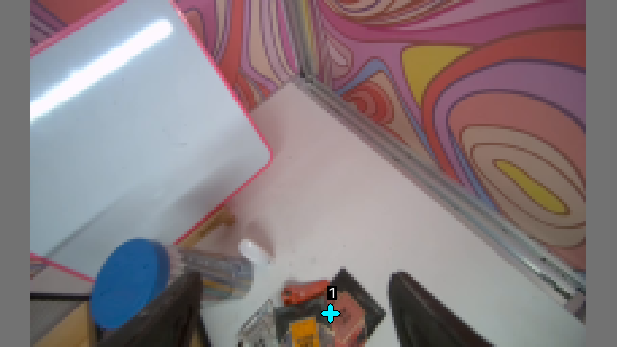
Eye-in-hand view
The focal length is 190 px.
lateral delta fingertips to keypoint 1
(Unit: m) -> Looks like 0.046 m to the right.
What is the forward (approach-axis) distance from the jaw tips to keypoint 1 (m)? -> About 0.116 m, forward only.
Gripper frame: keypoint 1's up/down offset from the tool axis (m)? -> Target offset 0.223 m down.
